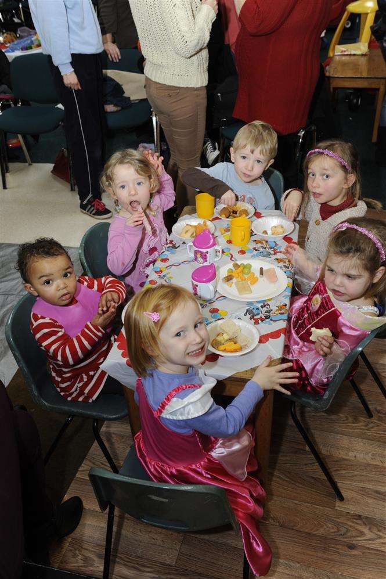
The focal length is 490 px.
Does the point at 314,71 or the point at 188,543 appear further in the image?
the point at 314,71

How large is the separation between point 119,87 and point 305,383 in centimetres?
312

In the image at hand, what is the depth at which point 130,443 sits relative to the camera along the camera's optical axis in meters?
2.02

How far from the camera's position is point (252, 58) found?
9.21 ft

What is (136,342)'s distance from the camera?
1271mm

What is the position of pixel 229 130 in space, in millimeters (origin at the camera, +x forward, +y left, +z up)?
(3344, -248, 1075)

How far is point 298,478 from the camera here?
1.85m

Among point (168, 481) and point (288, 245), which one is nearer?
point (168, 481)

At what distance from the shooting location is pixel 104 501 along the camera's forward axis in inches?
49.8

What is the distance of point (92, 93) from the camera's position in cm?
337

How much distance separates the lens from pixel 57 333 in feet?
5.37

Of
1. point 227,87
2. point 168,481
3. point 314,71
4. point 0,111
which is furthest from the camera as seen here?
point 0,111

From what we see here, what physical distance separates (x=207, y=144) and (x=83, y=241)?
229 centimetres

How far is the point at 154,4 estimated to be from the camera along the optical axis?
99.7 inches

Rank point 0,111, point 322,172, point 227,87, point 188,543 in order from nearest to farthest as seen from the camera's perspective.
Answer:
point 188,543
point 322,172
point 227,87
point 0,111

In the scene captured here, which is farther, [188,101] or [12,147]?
[12,147]

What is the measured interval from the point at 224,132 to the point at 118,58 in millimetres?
1312

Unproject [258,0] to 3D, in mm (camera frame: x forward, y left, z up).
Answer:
(2535, -337, 1484)

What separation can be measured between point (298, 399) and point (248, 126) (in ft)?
4.12

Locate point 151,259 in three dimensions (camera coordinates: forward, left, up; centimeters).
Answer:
(211, 18, 13)

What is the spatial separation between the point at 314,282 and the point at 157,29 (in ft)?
5.50

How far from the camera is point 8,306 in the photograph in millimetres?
2900

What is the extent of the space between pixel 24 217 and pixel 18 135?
123 cm
